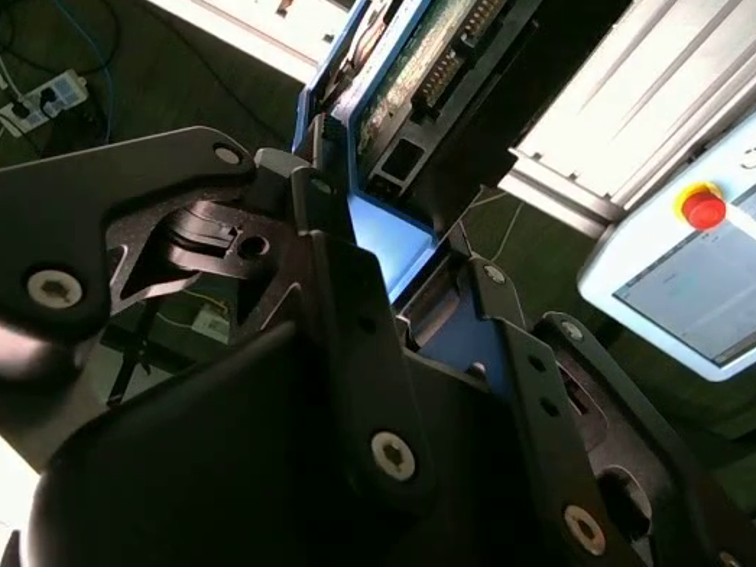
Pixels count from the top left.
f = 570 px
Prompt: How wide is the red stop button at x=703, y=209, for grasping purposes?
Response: 30 millimeters

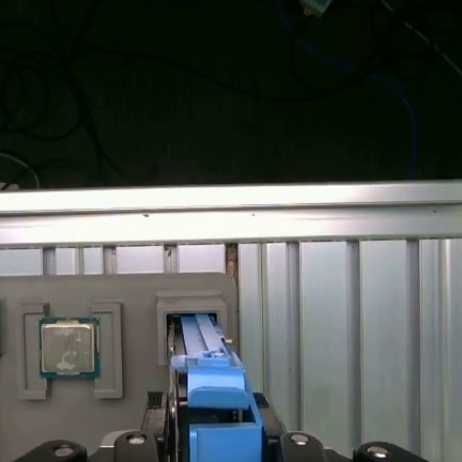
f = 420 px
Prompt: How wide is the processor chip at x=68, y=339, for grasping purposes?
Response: 35 millimeters

